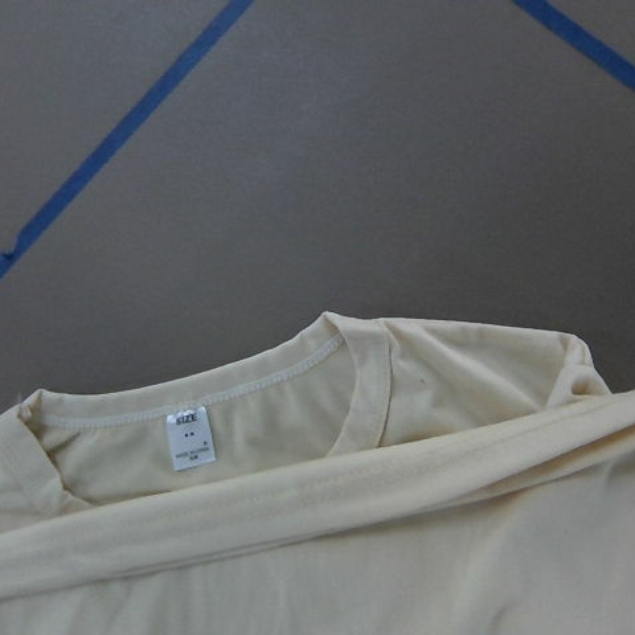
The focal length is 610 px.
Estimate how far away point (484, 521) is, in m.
0.27
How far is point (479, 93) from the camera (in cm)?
29.3
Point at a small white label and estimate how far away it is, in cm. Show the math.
Location: (189, 437)
Endpoints: (184, 411), (195, 465)
Size in the image = sqrt((195 - 184)^2 + (465 - 411)^2) = 55 px
Real size: about 2.6 cm
Distance from the camera = focal length * real size / size in the image = 610 * 2.6 / 55 = 28.8 cm
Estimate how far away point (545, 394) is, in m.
0.27
